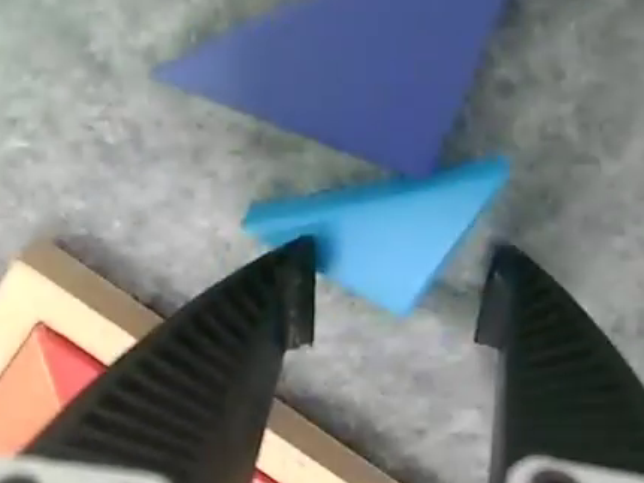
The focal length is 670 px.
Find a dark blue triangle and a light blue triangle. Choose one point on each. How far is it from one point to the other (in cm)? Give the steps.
Dark blue triangle: at (380, 44), depth: about 10.9 cm
Light blue triangle: at (387, 223), depth: about 12.0 cm
Difference across the image: about 3.0 cm
Depth difference = 12.0 - 10.9 = 1.1 cm
Straight-line distance = sqrt(difference across the image^2 + depth difference^2) = sqrt(3.0^2 + 1.1^2) = 3.2 cm
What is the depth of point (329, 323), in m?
0.134
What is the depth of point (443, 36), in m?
0.108
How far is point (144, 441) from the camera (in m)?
0.081
